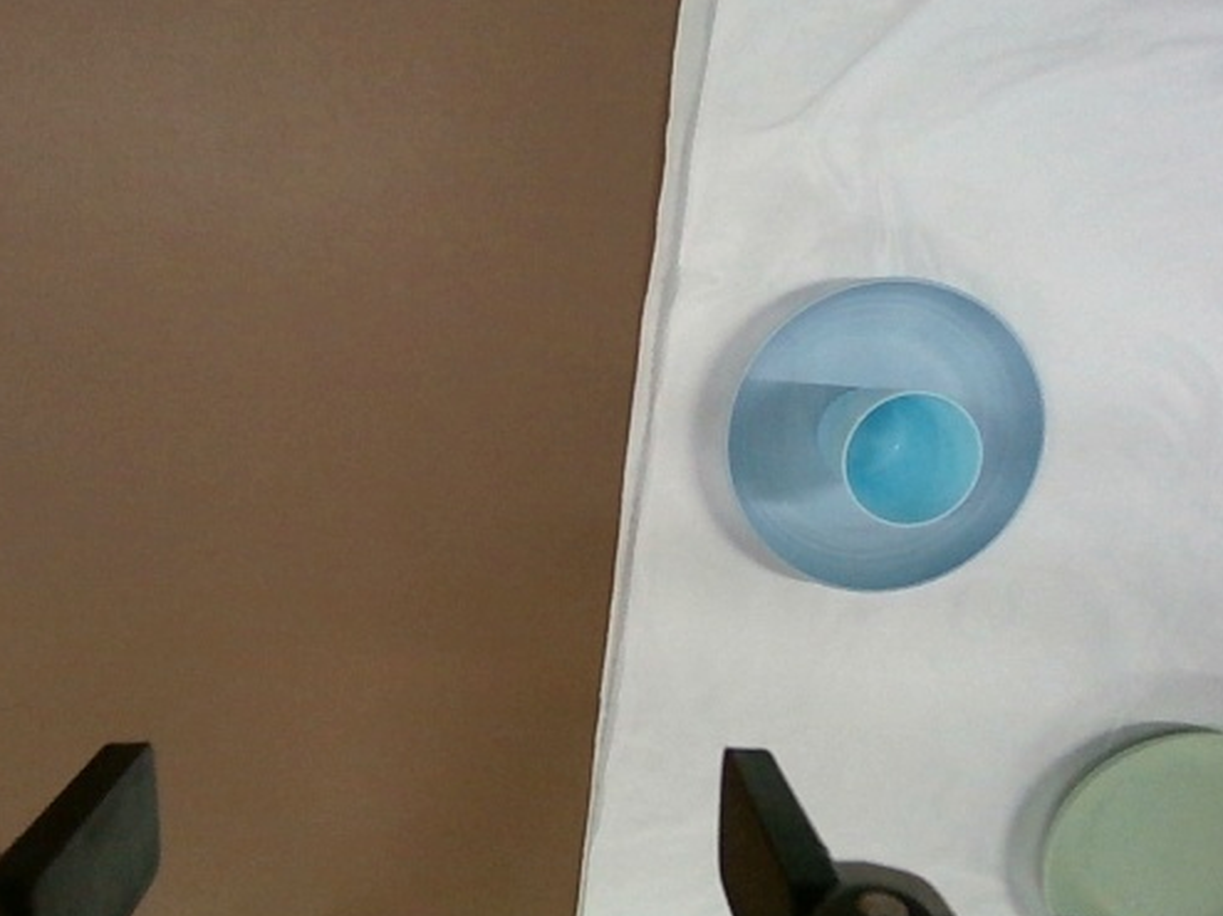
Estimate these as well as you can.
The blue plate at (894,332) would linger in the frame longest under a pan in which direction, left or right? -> Right
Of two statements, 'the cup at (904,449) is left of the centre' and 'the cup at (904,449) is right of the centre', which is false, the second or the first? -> The first
